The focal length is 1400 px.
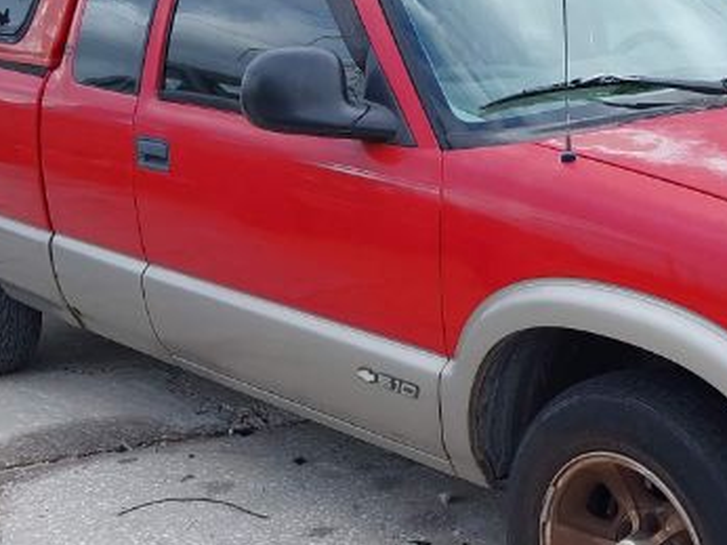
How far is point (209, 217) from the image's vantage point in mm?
4120

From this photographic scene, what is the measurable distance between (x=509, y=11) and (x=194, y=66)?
1.04 metres

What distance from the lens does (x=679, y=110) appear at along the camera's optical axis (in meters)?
3.45

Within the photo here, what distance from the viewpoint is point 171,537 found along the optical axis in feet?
13.9

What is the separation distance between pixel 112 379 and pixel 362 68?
8.55ft

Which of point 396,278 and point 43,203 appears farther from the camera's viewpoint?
point 43,203

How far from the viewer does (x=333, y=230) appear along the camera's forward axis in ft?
12.0

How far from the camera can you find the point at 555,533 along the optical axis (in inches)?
124

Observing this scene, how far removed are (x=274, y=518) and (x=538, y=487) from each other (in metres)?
1.38

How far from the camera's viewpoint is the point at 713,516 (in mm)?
2681

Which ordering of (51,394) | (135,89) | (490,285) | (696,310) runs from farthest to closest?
(51,394)
(135,89)
(490,285)
(696,310)

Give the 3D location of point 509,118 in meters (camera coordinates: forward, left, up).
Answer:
(3.39, -0.35, 0.37)

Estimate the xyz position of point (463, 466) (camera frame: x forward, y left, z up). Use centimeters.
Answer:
(347, -25, -48)

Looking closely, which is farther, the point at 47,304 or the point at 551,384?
the point at 47,304

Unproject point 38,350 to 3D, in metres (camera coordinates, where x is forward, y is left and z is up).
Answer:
(6.09, 1.33, -0.32)

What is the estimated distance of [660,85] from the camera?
3.53 meters

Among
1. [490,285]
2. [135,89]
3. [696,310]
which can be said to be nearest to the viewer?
[696,310]

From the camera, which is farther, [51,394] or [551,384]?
[51,394]

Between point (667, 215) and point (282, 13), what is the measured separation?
5.02 ft

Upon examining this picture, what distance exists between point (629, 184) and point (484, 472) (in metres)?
0.90

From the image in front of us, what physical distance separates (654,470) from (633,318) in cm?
31

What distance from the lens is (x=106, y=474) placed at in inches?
188

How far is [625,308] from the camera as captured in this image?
9.27 feet
